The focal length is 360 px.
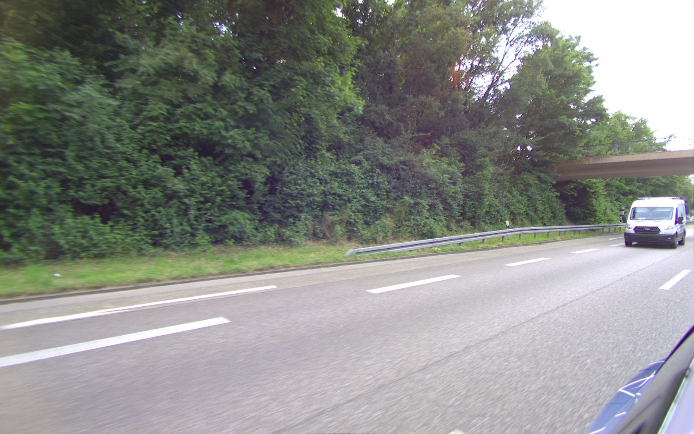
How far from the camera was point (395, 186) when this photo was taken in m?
17.3

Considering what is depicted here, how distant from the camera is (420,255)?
12.8 metres

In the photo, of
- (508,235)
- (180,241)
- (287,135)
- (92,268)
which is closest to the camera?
(92,268)

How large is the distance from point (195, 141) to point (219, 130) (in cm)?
93

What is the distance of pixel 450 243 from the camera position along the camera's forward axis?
15.9 metres

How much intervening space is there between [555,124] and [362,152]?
19.6m

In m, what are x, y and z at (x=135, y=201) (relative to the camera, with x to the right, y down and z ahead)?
(-5.52, -0.28, 9.55)

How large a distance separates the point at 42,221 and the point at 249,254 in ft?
15.6

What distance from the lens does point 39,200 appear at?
8.10 m

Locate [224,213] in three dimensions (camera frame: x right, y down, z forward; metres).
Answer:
(-3.68, 0.02, 11.19)

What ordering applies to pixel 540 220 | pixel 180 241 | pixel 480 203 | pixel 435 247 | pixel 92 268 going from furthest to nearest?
pixel 540 220 → pixel 480 203 → pixel 435 247 → pixel 180 241 → pixel 92 268

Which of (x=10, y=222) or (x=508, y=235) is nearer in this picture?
(x=10, y=222)

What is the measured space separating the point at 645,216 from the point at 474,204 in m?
8.27

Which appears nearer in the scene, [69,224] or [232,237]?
[69,224]

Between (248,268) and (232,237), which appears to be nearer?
(248,268)

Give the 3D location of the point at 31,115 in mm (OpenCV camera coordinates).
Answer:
(-7049, -2124, 8140)

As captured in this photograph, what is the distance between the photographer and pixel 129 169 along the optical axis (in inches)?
371

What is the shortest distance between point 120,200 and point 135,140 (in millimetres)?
1790

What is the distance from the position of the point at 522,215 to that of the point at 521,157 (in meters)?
5.55

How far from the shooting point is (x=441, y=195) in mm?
19184

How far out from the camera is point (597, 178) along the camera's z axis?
37955mm

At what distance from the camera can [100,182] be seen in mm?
9031

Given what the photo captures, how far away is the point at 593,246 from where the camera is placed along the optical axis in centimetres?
1742
